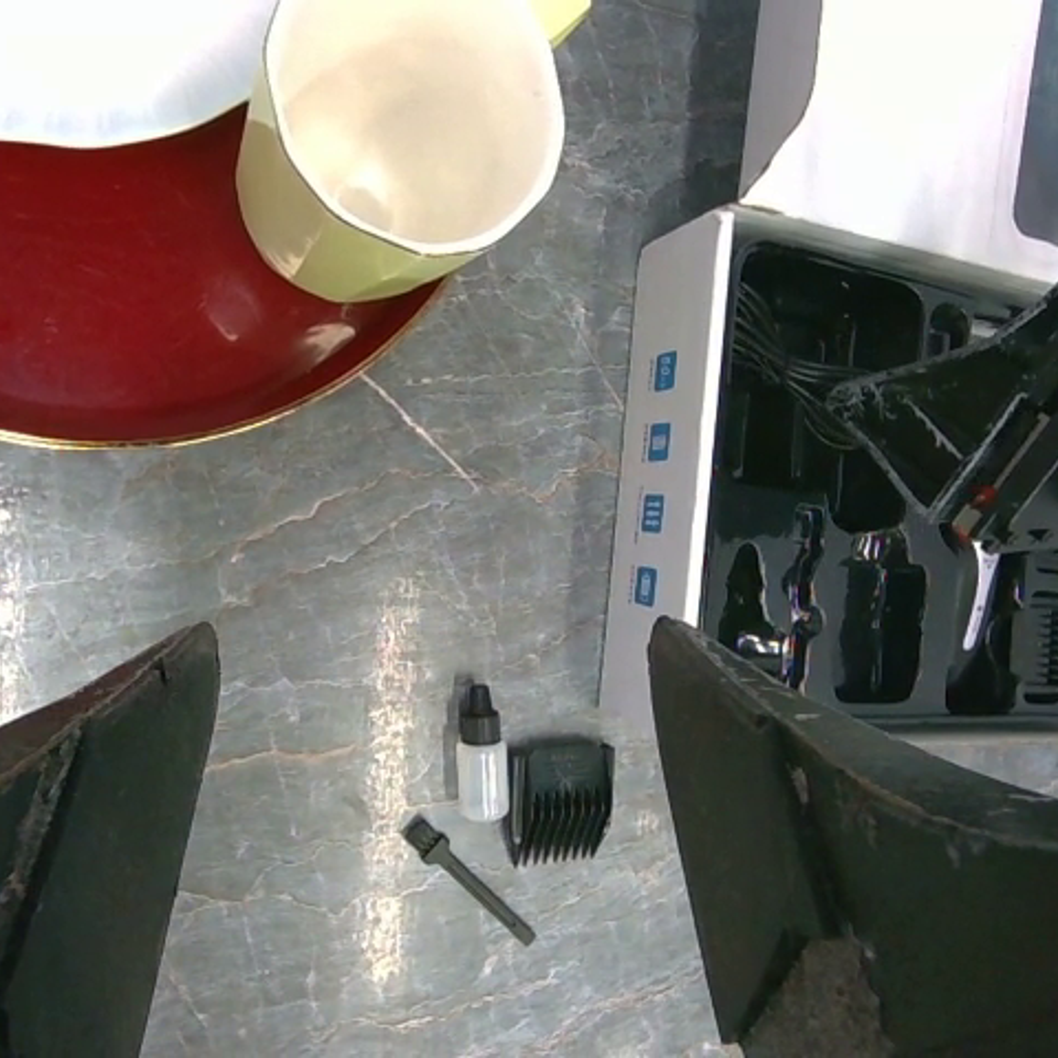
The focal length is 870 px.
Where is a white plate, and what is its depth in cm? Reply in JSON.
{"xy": [36, 71], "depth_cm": 26.1}
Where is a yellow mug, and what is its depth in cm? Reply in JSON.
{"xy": [402, 133], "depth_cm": 28.7}
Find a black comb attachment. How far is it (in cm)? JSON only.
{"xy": [558, 781], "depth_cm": 36.8}
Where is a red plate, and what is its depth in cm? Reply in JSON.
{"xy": [45, 296], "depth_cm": 29.8}
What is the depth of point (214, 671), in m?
0.151
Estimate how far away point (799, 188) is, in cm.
33.0
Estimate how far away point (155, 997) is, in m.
0.326
